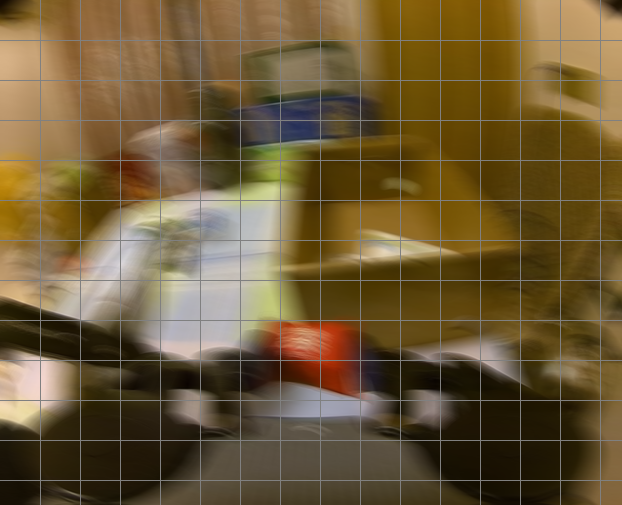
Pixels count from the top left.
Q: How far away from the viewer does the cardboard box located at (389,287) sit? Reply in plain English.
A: The z-distance from the camera to the cardboard box located at (389,287) is 23.1cm.
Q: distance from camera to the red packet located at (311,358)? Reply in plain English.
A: The depth at the red packet located at (311,358) is 12.1cm.
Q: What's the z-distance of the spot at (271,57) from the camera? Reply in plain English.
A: Relative to the camera, the spot at (271,57) sits at a depth of 46.2cm.
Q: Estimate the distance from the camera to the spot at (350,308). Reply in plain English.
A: The distance from the camera to the spot at (350,308) comes out to 24.6cm.
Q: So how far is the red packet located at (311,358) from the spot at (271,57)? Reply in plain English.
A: The straight-line distance between the red packet located at (311,358) and the spot at (271,57) is 57.7cm.
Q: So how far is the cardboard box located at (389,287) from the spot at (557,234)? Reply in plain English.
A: As the crow flies, the cardboard box located at (389,287) to the spot at (557,234) is 62.0cm.
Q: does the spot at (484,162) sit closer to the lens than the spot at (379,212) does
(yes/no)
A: No
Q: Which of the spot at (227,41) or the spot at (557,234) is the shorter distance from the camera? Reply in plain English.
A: Comparing how far the spot at (227,41) and the spot at (557,234) are from the camera, the nearer is the spot at (557,234).
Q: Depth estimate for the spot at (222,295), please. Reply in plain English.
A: The camera is separated from the spot at (222,295) by 40.3cm.
